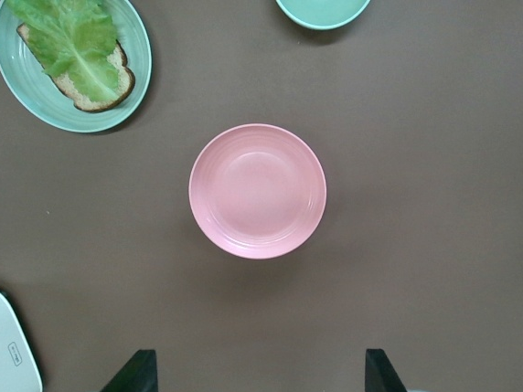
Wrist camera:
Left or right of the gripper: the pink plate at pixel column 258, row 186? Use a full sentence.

From the hand's current position, the pink plate is to the left.

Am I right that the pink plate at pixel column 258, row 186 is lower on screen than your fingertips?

No.

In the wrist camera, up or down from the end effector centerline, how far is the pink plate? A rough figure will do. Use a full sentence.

To bring the jaws onto the pink plate vertically in the wrist view, the gripper should travel 84 millimeters up.

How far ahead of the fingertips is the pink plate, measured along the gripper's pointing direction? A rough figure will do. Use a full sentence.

The pink plate lies ahead of the gripper tips, along the gripper axis, by 376 millimeters.

